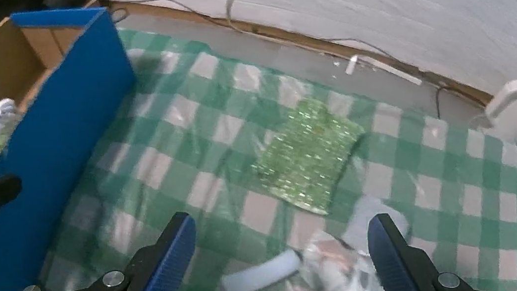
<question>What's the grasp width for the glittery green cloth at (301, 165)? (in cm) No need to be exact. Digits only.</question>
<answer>7</answer>
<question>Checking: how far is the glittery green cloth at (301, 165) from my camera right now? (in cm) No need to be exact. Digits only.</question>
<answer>29</answer>
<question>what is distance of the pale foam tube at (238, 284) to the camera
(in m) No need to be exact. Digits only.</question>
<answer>0.24</answer>
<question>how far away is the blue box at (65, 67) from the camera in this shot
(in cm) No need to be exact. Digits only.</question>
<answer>22</answer>
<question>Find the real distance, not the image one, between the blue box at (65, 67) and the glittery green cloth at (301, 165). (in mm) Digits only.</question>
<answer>246</answer>
